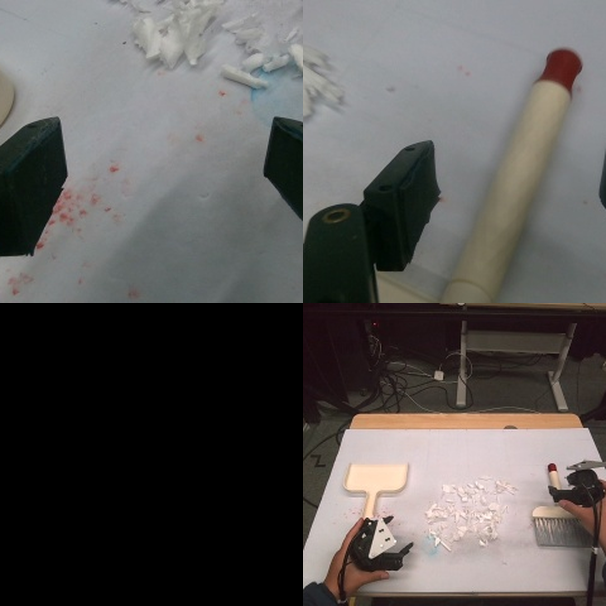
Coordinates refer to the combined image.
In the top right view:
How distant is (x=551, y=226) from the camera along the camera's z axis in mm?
130

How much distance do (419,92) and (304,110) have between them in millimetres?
61

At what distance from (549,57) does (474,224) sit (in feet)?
0.35

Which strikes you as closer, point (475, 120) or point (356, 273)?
point (356, 273)

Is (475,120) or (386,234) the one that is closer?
(386,234)

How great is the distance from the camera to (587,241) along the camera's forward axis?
126mm

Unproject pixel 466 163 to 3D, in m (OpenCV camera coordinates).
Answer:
(0.007, 0.006, 0.145)

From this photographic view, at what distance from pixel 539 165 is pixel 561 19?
120 mm

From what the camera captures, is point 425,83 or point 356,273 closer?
point 356,273

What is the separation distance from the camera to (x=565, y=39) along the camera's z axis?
0.588 feet

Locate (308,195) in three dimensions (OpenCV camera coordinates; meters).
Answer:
(-0.069, 0.021, 0.142)

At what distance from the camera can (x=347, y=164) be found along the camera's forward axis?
14.8 centimetres

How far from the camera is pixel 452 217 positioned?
0.440 feet

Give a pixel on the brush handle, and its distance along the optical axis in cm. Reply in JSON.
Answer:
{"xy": [516, 183], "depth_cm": 12.9}

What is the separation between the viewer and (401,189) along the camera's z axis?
0.07 m

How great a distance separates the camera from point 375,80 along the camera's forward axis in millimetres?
169

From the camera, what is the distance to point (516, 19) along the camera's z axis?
18.8 cm
